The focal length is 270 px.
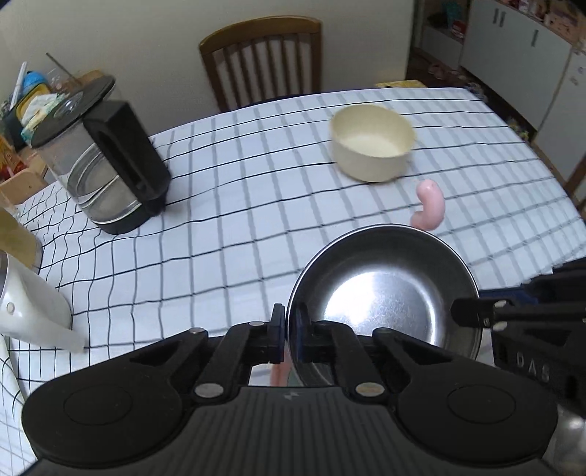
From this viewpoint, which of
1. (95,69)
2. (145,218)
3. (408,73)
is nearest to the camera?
(145,218)

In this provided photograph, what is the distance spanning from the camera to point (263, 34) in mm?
769

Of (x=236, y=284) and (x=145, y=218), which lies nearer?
(x=236, y=284)

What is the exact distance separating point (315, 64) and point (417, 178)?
33.21 inches

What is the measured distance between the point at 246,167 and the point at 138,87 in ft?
2.85

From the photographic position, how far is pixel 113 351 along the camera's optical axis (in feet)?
0.80

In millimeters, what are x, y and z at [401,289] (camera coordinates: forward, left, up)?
(174, -76, -31)

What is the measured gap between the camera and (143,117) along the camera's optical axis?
94.4 cm

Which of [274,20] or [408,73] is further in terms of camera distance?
[408,73]

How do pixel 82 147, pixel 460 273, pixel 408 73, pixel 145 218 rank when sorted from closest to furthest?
1. pixel 460 273
2. pixel 82 147
3. pixel 145 218
4. pixel 408 73

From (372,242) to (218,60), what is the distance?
38.62 inches

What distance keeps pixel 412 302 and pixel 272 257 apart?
0.519ft

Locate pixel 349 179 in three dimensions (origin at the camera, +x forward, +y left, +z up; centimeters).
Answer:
(33.5, -7.6, 8.0)

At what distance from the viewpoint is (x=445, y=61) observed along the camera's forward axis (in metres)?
1.90

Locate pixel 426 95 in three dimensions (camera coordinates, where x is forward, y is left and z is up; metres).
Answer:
(0.440, -0.272, 0.297)

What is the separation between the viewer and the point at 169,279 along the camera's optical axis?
0.28 m

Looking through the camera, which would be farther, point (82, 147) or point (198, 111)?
point (198, 111)

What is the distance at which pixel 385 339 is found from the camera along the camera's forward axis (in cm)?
8.8

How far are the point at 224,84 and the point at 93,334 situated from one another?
3.186 ft

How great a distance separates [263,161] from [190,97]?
2.743 ft

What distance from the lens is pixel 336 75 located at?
3.335ft

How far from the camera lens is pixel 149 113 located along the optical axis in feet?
3.08

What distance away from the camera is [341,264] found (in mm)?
177
